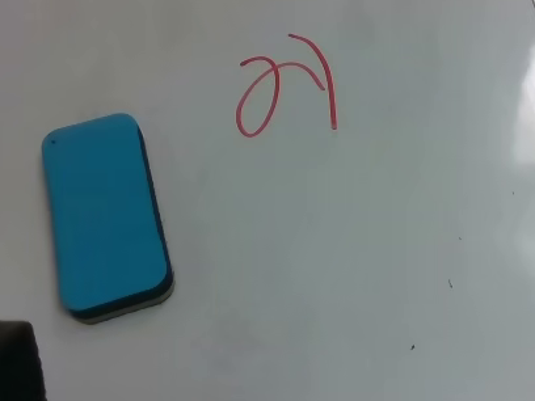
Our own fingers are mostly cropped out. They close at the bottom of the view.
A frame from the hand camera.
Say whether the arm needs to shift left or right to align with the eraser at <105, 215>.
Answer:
Left.
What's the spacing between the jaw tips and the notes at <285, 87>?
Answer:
Roughly 35.4 centimetres.
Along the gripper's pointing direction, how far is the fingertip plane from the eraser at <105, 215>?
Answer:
Roughly 26.5 centimetres.
